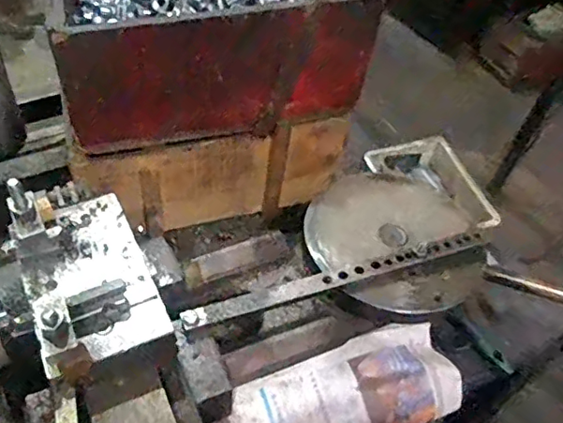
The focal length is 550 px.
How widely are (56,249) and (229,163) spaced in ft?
0.922

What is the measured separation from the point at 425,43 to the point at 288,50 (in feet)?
5.979

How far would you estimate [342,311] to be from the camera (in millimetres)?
592

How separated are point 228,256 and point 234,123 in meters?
0.169

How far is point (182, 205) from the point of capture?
0.735 metres

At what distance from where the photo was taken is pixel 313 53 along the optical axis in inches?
24.85

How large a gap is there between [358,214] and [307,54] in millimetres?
186

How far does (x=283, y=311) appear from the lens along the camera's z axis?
1.923 ft

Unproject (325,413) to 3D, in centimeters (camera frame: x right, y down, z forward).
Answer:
(4.6, 22.2, 60.4)

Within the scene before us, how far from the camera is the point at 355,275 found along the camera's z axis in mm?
570

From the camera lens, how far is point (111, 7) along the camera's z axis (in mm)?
641

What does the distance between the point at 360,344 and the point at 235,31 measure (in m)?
0.371

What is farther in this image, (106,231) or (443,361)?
(443,361)

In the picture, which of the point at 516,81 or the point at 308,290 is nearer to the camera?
the point at 308,290

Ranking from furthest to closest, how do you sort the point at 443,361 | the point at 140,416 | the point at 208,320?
the point at 443,361, the point at 208,320, the point at 140,416

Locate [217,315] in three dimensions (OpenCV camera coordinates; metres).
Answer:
(-0.062, 0.101, 0.522)

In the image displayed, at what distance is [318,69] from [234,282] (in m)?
0.260

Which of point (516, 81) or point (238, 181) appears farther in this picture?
point (516, 81)

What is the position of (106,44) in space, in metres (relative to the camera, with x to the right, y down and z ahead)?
(-0.181, -0.172, 0.552)

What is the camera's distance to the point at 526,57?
233.5 centimetres

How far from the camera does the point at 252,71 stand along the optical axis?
62.7cm

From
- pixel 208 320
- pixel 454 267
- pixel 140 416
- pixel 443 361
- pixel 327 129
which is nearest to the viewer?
pixel 140 416

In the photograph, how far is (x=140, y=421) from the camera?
0.437 m
